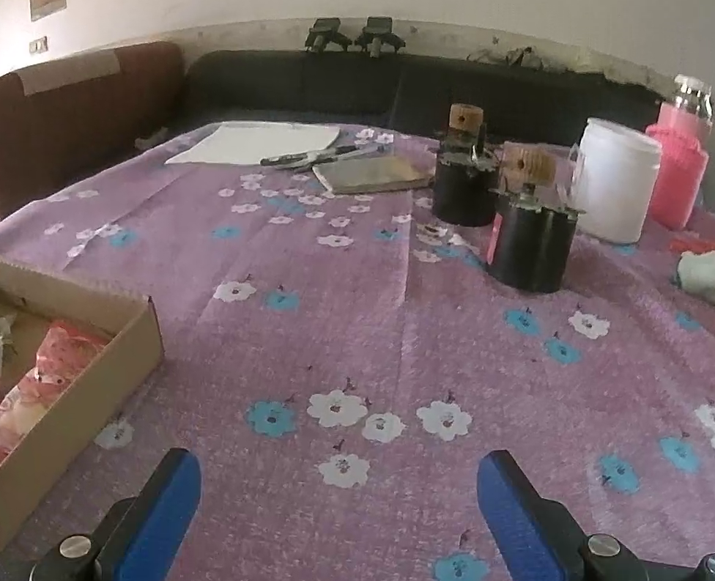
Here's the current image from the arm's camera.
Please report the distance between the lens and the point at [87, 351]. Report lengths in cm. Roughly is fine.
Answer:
20 cm
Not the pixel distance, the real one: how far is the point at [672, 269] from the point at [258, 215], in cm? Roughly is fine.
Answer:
37 cm
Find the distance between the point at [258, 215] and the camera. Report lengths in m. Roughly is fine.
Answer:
0.38 m
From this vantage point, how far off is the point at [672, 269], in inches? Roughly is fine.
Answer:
13 in
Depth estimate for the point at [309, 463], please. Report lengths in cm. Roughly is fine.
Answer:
17 cm
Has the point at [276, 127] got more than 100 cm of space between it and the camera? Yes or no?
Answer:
No
